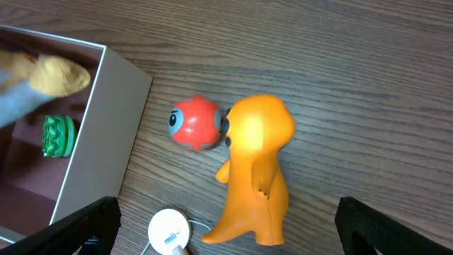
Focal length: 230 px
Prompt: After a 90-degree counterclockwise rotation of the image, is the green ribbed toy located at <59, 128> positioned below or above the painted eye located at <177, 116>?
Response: below

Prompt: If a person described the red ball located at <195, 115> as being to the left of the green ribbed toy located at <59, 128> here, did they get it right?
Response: no

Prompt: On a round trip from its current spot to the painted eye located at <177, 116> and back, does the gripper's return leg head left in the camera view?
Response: no

